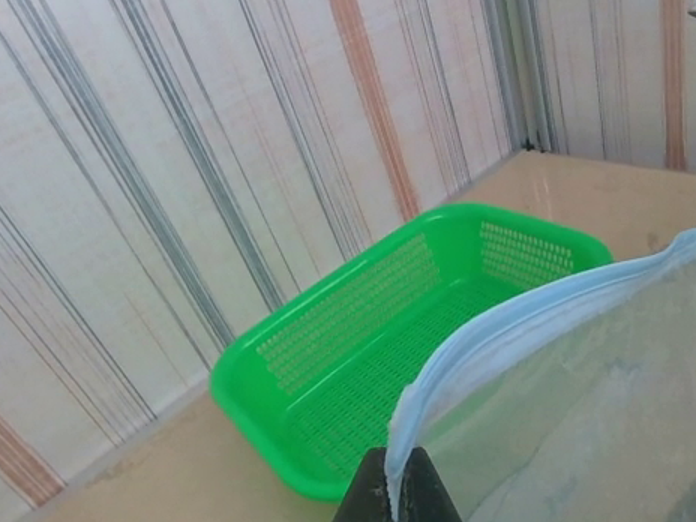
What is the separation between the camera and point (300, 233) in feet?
2.67

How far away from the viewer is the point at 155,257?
70.3cm

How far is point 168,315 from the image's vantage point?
0.73 m

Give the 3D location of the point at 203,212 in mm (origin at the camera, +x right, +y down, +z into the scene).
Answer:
(-175, -59, 726)

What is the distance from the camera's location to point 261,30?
717 mm

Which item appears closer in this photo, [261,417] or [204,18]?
[261,417]

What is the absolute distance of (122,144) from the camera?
2.143 ft

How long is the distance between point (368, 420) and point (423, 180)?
1.486 feet

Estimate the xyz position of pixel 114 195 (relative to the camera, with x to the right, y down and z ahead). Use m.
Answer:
(-0.256, -0.072, 0.660)

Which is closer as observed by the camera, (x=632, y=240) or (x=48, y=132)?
(x=48, y=132)

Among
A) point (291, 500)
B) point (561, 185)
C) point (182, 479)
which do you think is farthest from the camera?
point (561, 185)

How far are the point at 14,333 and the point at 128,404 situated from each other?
15.8 cm

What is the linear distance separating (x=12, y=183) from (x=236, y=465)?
1.189 feet

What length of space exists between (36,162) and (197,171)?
0.554 ft

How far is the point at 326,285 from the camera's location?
26.02 inches

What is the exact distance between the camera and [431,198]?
0.95 metres

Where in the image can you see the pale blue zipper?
[542,309]

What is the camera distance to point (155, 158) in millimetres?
677
